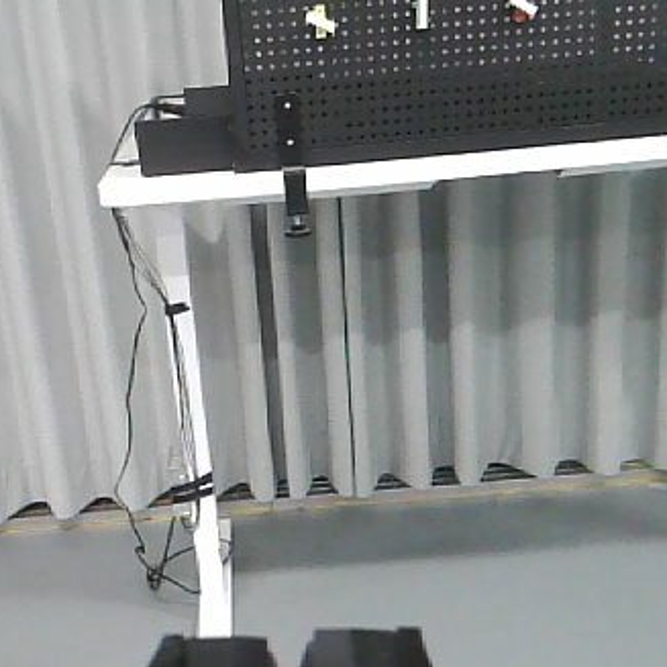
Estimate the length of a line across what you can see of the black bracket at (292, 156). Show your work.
True span ≈ 17.9 cm
Edges: (286, 94), (300, 236)
Span in pixels = √((300 − 286)² + (236 − 94)²) = 143 px
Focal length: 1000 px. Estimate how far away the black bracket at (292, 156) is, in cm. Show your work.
Depth = focal length × true span / span in pixels = 1000 × 17.9 / 143 = 125.2 cm
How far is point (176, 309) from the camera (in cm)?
162.1
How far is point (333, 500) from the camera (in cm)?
227.1
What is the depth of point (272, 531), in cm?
218.5
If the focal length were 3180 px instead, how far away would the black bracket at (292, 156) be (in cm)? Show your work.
Depth = focal length × true span / span in pixels = 3180 × 17.9 / 143 = 398.1 cm
